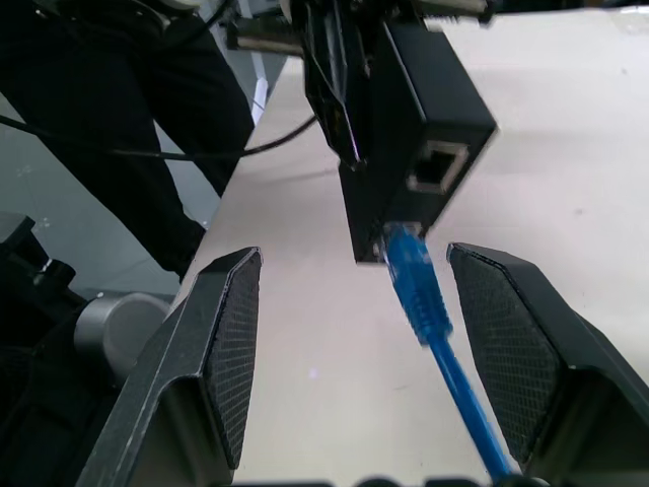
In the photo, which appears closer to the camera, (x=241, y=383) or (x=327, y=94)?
(x=241, y=383)

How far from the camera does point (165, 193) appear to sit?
81.6cm

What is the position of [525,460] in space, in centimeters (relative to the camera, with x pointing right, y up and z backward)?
(3.6, -3.8, -6.9)

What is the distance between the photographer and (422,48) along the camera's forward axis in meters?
0.094

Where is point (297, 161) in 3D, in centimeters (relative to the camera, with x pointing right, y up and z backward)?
(-1.7, 6.5, -31.9)

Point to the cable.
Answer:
[426, 303]

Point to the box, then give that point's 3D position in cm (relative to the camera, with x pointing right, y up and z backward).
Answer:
(416, 132), at (2.1, 2.4, -8.7)

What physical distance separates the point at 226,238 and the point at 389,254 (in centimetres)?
18.4

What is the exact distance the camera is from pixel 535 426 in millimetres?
66

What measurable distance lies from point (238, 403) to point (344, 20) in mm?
105

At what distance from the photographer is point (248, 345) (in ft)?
0.274

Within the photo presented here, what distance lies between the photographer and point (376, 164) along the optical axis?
10.8cm

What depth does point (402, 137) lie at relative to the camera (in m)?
0.093

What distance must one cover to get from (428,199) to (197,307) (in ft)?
0.213

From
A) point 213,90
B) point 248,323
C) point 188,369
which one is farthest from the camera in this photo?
point 213,90

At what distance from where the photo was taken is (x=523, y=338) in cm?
6.9

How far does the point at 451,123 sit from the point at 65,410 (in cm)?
37.1

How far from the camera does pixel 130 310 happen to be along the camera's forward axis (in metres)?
0.382

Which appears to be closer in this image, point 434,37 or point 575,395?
point 575,395
